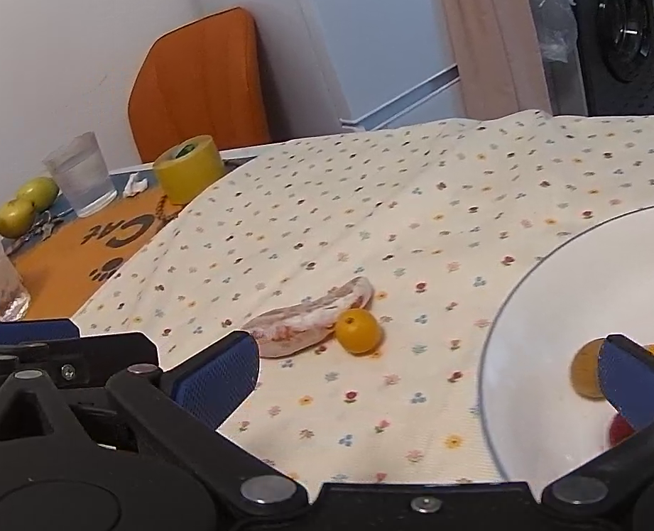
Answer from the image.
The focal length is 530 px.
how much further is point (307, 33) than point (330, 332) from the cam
It's 67 cm farther away.
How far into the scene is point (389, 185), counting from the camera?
The depth is 45 cm.
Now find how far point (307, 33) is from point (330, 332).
~84 cm
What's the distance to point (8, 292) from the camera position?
It's roughly 50 cm from the lens.
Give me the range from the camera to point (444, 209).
That's 39 cm.
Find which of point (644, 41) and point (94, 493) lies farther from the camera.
That would be point (644, 41).
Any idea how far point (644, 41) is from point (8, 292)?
200 cm
